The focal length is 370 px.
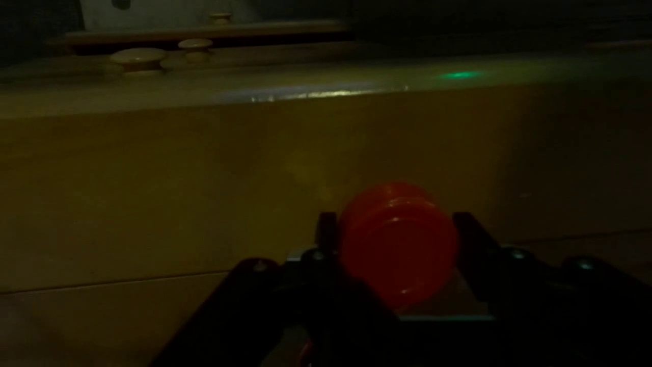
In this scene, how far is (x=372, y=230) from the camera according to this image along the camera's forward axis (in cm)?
15.1

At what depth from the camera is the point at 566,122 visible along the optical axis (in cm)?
16.2

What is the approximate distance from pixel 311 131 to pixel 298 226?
45 mm

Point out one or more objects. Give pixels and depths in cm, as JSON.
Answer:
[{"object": "lid", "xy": [400, 255], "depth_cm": 15.4}]

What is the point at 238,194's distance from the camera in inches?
6.35

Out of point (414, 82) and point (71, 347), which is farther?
point (71, 347)

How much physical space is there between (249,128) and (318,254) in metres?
0.059

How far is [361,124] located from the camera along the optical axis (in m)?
0.153

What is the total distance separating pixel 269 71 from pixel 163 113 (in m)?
0.046

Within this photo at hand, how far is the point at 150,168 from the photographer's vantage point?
152 mm

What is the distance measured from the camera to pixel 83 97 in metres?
0.142

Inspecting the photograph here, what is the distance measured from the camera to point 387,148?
15.8 cm

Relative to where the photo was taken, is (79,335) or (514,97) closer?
(514,97)

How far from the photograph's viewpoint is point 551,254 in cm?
19.5

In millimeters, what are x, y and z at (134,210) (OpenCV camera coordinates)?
(-83, 10, 160)

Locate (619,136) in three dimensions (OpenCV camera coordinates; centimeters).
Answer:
(13.0, -2.2, 16.7)

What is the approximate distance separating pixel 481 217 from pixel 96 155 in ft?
0.557
